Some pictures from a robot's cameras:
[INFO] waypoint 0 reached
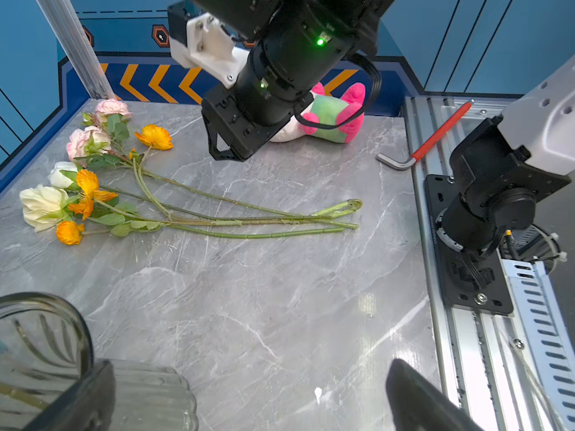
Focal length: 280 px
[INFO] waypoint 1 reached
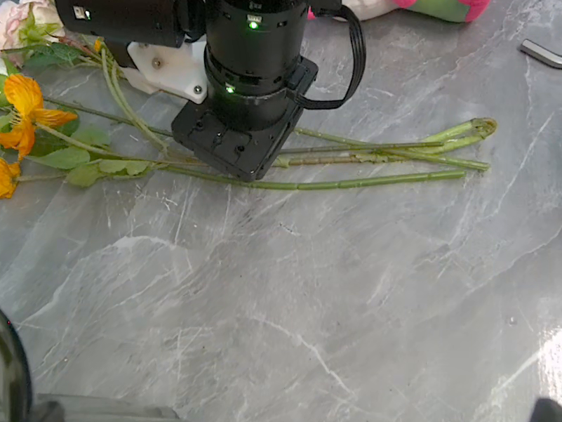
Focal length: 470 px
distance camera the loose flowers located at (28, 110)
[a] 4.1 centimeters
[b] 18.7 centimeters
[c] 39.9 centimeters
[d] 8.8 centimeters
c

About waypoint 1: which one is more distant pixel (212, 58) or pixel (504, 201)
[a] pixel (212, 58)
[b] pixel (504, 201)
b

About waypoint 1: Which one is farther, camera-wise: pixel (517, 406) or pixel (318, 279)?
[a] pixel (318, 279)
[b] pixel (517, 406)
a

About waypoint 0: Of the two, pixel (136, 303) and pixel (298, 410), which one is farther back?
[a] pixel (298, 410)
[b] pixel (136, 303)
b

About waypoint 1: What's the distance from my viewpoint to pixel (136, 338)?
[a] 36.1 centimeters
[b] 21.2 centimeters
a

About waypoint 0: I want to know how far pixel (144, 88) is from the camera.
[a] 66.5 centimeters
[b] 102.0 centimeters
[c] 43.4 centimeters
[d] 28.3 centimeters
a

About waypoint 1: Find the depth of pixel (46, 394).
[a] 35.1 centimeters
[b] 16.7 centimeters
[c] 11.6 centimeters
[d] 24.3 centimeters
a

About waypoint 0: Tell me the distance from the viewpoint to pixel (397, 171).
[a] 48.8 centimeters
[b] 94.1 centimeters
a

